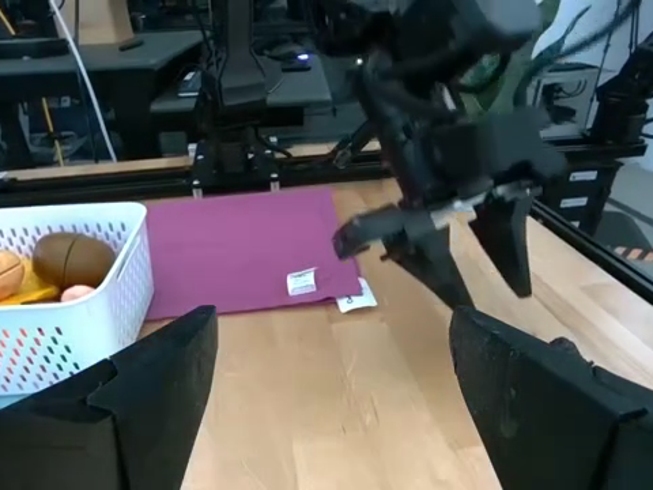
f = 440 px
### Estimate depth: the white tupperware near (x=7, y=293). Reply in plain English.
In camera coordinates, the white tupperware near (x=7, y=293) has a depth of 31.2 cm.

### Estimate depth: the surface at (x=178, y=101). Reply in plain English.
In camera coordinates, the surface at (x=178, y=101) has a depth of 84.1 cm.

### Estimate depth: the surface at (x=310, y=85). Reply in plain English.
In camera coordinates, the surface at (x=310, y=85) has a depth of 96.0 cm.

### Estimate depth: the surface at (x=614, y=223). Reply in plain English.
In camera coordinates, the surface at (x=614, y=223) has a depth of 234.8 cm.

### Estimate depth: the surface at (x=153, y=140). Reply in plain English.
In camera coordinates, the surface at (x=153, y=140) has a depth of 88.6 cm.

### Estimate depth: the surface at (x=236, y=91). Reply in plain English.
In camera coordinates, the surface at (x=236, y=91) has a depth of 53.7 cm.

